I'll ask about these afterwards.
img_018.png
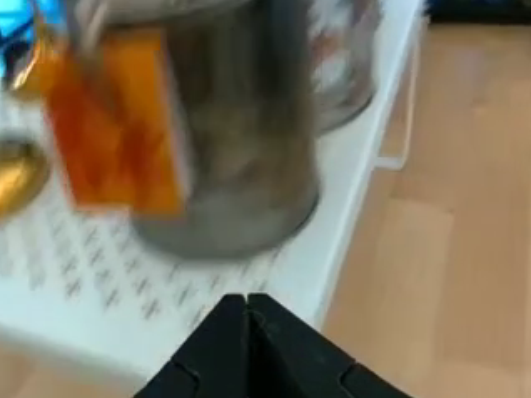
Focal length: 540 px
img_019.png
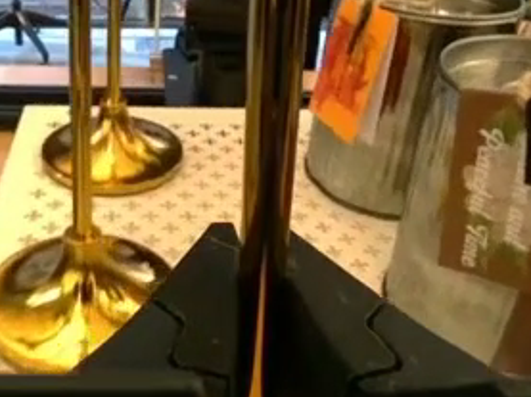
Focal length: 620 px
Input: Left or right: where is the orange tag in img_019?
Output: Right
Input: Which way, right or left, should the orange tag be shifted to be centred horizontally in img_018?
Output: Right
